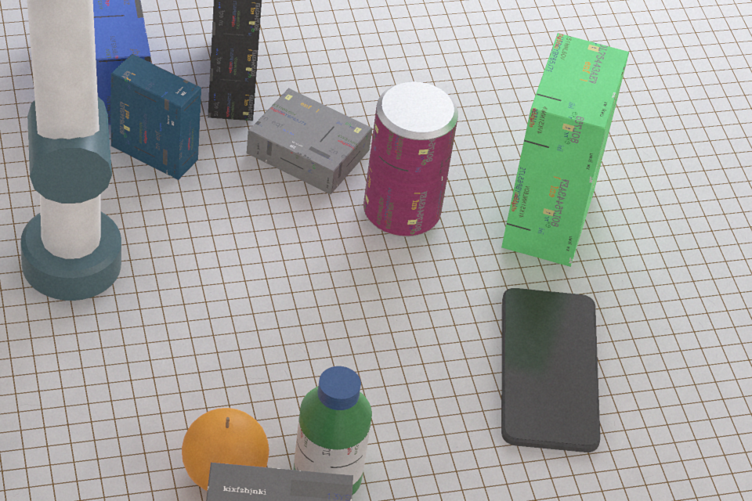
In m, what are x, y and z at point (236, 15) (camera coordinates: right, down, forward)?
(-0.115, -0.195, 1.685)

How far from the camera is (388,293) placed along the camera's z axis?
1655 millimetres

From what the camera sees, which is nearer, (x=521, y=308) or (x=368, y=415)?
(x=368, y=415)

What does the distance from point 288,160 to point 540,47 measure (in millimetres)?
295

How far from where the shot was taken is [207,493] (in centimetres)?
131.3

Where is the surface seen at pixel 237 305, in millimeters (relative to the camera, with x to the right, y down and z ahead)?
(-111, 44, 1631)

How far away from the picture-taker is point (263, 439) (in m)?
1.486

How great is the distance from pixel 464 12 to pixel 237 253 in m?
0.378

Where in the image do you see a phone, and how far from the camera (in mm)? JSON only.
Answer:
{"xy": [549, 370], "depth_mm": 1606}

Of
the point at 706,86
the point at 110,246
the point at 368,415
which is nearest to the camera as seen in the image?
the point at 368,415

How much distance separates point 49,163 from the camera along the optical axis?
1506 mm

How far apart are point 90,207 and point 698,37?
64.5cm

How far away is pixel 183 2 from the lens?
1871mm

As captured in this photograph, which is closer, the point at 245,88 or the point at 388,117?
the point at 388,117

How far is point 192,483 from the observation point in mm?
1510

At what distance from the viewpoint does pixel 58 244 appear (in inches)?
62.62

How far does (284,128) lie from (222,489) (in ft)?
1.607

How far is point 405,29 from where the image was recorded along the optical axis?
187.6 cm
